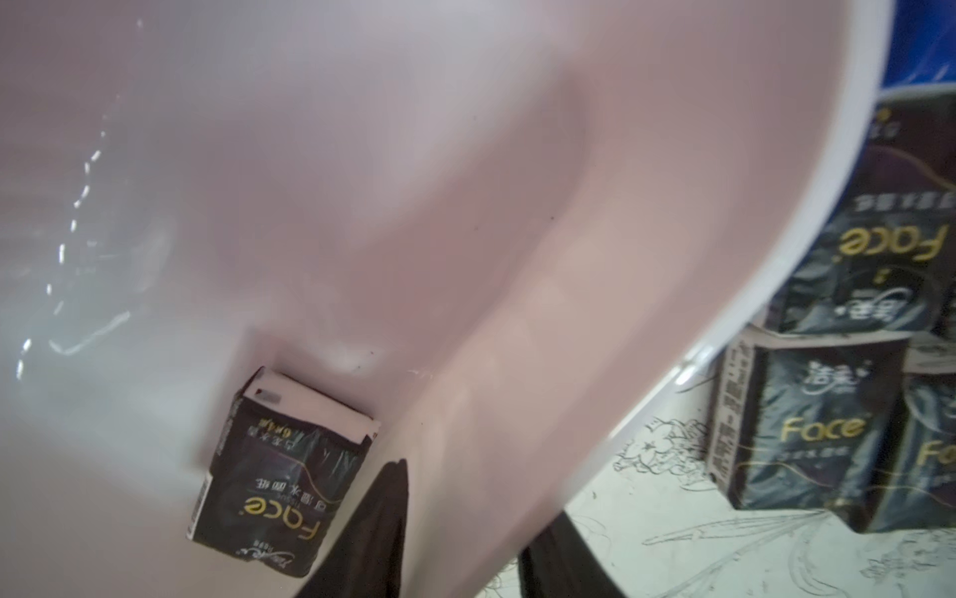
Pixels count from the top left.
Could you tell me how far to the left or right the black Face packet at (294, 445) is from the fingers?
55 millimeters left to line up with the black Face packet at (294, 445).
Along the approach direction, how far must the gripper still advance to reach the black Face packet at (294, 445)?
15 millimeters.
